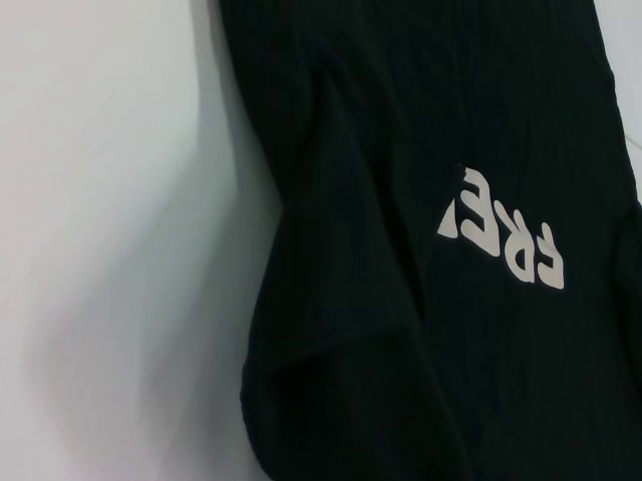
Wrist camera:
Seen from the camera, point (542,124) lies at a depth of 0.441 m.
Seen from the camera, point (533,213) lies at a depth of 0.382 m.
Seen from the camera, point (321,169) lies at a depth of 0.237 m.
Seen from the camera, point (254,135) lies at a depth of 0.253 m.
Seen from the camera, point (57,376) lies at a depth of 0.170 m.
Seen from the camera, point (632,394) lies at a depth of 0.405 m.
